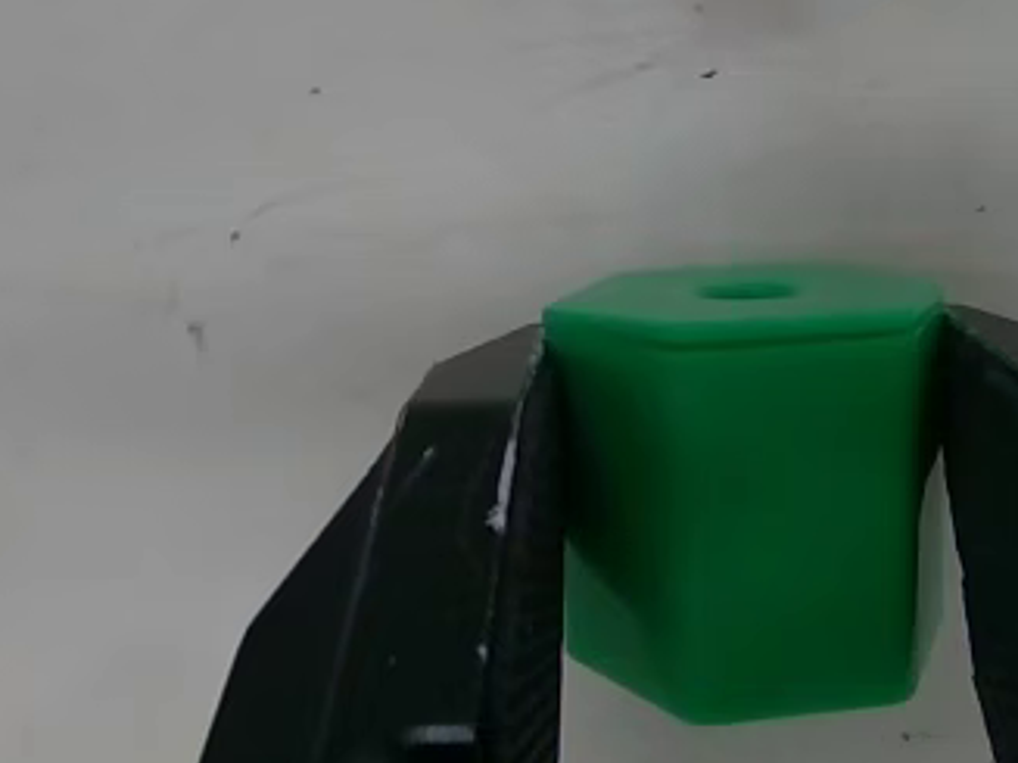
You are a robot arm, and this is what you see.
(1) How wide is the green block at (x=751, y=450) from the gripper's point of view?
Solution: A grasp on the green block at (x=751, y=450) requires a jaw opening of about 2.6 centimeters.
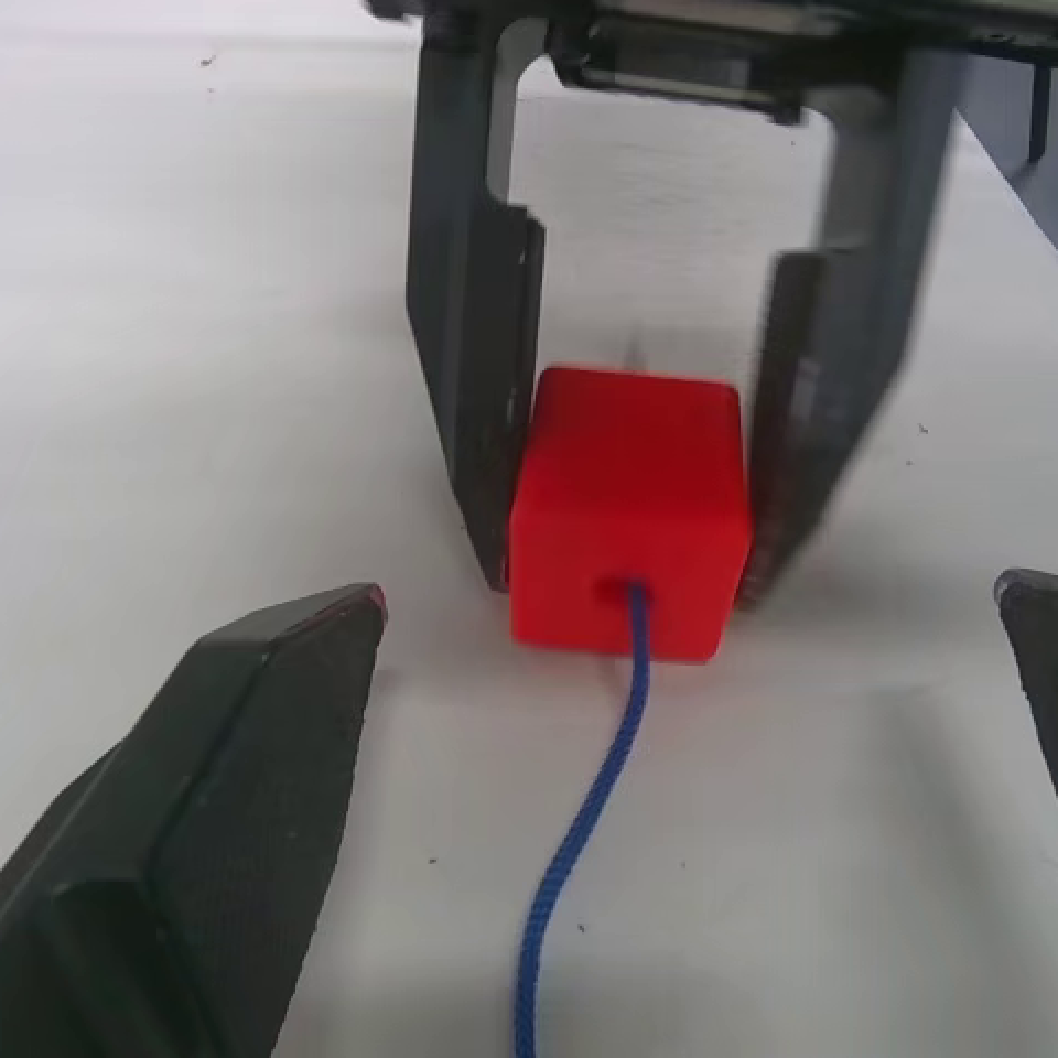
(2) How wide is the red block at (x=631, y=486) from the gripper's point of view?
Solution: A grasp on the red block at (x=631, y=486) requires a jaw opening of about 2.7 centimeters.
